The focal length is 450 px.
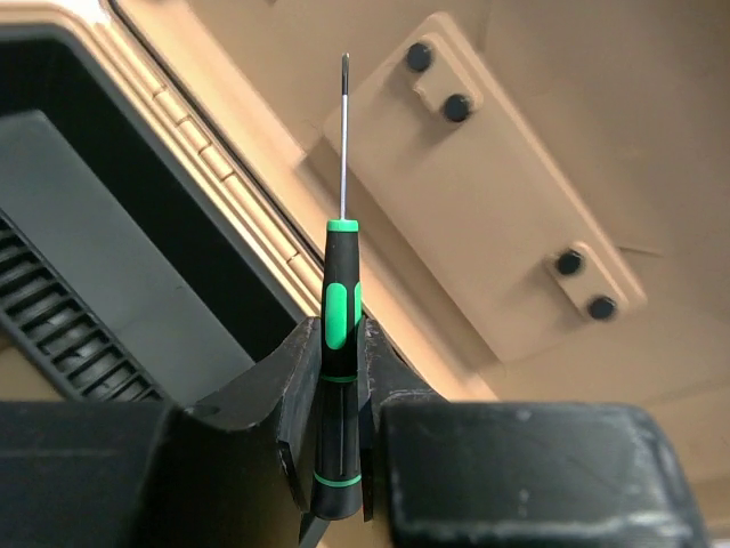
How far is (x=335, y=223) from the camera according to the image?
143 millimetres

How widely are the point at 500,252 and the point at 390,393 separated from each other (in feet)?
0.551

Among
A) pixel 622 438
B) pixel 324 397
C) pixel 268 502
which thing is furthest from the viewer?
pixel 324 397

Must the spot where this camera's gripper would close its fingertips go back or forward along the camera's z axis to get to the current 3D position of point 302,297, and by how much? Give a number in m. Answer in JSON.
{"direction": "forward", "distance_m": 0.107}

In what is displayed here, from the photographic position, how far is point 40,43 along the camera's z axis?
22.0 centimetres

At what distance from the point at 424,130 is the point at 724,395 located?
0.691 ft

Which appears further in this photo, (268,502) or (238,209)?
(238,209)

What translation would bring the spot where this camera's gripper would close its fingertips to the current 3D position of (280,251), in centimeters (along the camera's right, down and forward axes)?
(-3.8, -3.2, 10.7)

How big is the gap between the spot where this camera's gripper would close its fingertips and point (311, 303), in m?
0.108

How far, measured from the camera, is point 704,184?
0.193 m

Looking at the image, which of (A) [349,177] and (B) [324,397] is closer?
(B) [324,397]

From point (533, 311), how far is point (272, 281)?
0.468 ft

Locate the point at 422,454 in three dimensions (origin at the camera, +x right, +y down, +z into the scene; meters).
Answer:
(0.005, 0.013, 0.032)

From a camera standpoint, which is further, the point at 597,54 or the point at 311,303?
the point at 311,303

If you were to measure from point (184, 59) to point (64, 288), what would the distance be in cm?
14.9

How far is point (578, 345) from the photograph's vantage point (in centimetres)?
25.8

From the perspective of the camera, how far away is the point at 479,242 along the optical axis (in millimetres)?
235

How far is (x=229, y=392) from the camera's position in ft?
0.280

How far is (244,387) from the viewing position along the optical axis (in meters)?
0.087

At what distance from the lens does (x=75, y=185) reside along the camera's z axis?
0.244 m

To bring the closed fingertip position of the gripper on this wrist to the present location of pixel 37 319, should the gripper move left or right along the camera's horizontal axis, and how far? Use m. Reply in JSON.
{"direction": "left", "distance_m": 0.113}

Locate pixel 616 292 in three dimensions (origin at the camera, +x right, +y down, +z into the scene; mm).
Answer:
(127, 7, 217)

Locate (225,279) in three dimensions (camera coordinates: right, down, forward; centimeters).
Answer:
(-7.4, 0.0, 25.2)

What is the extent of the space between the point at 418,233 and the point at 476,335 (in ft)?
0.259

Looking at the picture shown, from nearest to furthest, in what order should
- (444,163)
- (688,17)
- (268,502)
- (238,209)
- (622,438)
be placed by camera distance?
1. (622,438)
2. (268,502)
3. (688,17)
4. (444,163)
5. (238,209)

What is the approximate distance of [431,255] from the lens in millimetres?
250

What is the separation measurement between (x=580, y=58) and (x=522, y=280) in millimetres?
105
